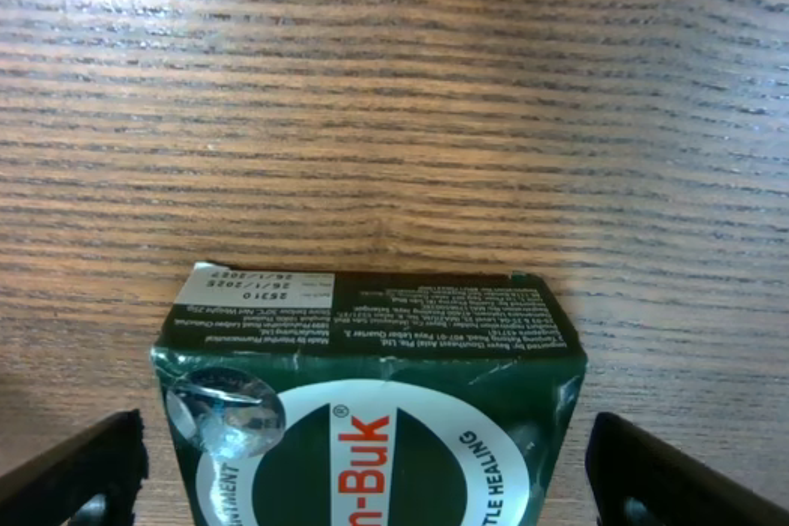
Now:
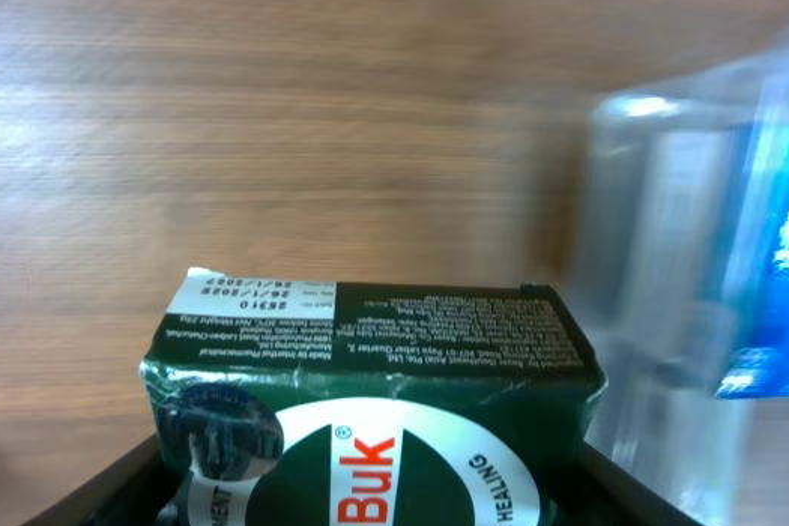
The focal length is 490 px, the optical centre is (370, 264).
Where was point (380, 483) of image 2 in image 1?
moved
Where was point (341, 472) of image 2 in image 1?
moved
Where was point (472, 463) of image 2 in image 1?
moved
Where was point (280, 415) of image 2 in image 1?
moved
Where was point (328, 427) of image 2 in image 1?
moved
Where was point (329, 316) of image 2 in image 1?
moved
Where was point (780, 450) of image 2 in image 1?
out of view
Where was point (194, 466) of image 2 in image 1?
on the gripper
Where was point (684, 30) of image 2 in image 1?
out of view
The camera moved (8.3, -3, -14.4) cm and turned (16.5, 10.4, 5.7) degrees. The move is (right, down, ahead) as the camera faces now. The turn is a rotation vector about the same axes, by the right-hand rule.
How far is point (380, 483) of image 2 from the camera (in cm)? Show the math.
In image 1: it moved, so can't triangulate
Depth by eye ≈ 7.1 cm
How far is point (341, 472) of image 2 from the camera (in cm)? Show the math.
In image 1: it moved, so can't triangulate
Depth by eye ≈ 7.0 cm
